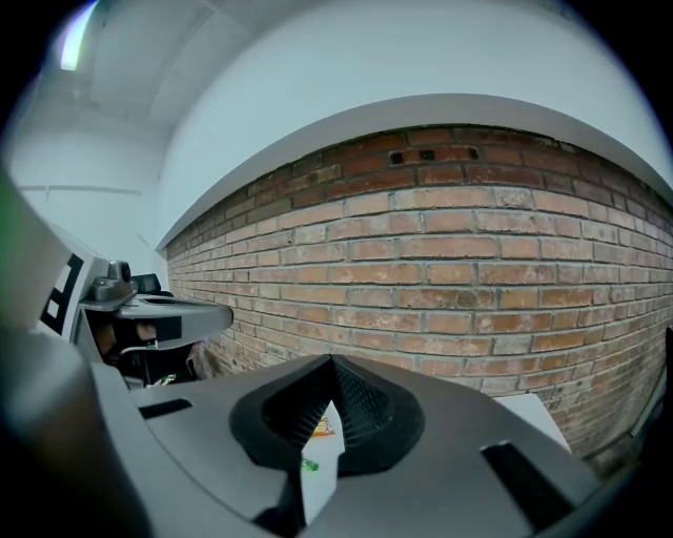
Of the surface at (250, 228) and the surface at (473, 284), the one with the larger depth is the surface at (250, 228).
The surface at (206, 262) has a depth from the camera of seventy-seven centimetres.
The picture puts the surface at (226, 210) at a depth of sixty-four centimetres.
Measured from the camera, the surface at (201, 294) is eighty-four centimetres away.
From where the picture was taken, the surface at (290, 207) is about forty-eight centimetres away.
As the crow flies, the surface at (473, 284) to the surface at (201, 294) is one hundred twenty-eight centimetres.
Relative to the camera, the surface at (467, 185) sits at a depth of twenty-seven centimetres.
